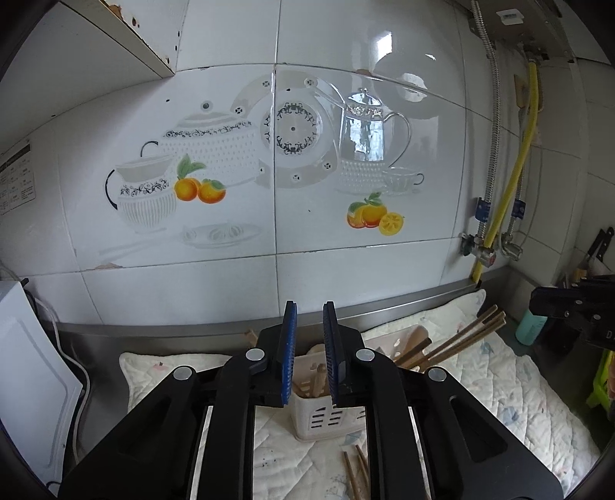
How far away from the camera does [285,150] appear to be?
269mm

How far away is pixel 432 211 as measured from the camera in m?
0.363

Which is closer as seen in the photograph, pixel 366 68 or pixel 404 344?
pixel 366 68

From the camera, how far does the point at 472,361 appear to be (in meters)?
0.368

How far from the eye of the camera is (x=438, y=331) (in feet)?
1.458

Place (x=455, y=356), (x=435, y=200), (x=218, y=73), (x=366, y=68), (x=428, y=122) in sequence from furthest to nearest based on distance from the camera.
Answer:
(x=455, y=356)
(x=435, y=200)
(x=428, y=122)
(x=366, y=68)
(x=218, y=73)

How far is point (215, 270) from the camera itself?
0.307 meters

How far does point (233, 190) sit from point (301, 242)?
4.51 inches

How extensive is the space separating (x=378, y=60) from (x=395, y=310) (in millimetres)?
412

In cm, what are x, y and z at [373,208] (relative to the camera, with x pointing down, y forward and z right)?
(-5.9, 33.2, 9.2)

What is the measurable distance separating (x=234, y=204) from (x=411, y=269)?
31.8cm

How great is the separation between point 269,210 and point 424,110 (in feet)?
0.922

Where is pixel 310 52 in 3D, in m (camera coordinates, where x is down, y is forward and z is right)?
(-0.246, 0.222, 0.001)

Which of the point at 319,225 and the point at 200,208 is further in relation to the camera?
the point at 319,225

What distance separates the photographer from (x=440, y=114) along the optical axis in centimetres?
29.6

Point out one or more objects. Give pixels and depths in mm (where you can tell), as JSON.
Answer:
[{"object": "wooden spoon", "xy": [416, 338], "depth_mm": 295}, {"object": "cream slotted utensil holder", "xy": [326, 417], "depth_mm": 231}, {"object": "white appliance", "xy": [26, 369]}, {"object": "white quilted mat", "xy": [519, 392]}]

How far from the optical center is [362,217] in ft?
1.094

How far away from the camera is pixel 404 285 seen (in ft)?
1.353
